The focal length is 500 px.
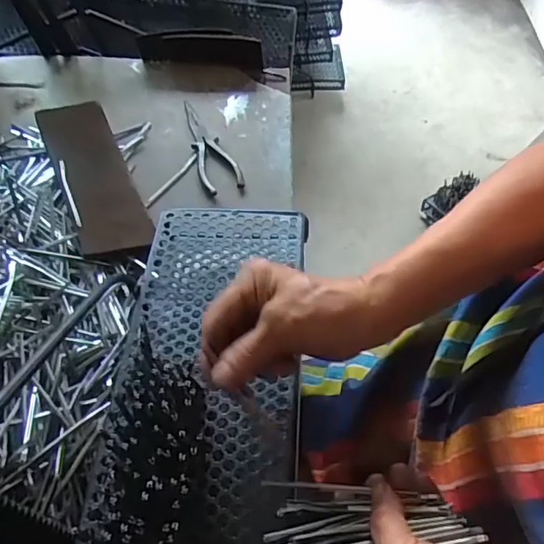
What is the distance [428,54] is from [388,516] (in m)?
1.633

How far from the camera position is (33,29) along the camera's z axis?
76.0 centimetres

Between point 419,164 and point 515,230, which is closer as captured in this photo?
point 515,230

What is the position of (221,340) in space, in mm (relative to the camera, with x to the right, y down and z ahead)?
(-32, 44, 326)

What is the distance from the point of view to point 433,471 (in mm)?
402

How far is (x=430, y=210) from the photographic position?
47.88 inches

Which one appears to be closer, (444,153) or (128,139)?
(128,139)

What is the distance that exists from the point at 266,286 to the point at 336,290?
0.045 metres

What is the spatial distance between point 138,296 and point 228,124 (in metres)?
0.342

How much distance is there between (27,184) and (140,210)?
0.481 feet

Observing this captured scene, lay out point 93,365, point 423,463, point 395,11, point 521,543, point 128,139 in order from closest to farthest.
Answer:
point 521,543, point 423,463, point 93,365, point 128,139, point 395,11

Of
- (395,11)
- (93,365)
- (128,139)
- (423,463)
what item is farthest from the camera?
(395,11)

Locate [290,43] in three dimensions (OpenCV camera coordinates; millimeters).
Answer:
(33, -407, 895)

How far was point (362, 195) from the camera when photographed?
129.8cm

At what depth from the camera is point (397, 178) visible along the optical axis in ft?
4.325

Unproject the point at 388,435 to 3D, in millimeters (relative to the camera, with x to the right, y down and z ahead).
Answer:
(103, 145, 447)

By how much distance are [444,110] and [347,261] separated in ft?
2.069

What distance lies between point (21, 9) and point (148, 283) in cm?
52.1

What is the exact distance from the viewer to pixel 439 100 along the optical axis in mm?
1506

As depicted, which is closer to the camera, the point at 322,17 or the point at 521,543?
the point at 521,543

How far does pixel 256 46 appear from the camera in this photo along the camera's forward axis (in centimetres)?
74.7

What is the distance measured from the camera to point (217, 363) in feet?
1.040

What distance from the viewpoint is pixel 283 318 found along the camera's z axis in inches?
12.31
